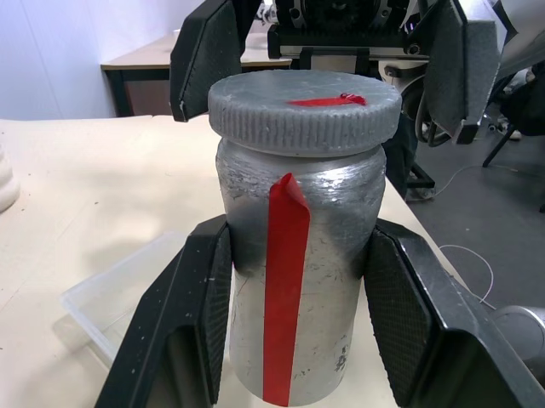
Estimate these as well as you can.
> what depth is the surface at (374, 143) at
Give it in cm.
about 7.1 cm
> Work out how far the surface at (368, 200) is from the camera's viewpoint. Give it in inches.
about 3.0 in
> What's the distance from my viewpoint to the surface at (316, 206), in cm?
about 7.3 cm
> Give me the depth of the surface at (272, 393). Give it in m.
about 0.101 m
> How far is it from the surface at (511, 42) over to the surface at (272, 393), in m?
about 0.278 m
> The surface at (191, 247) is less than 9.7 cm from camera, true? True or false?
true
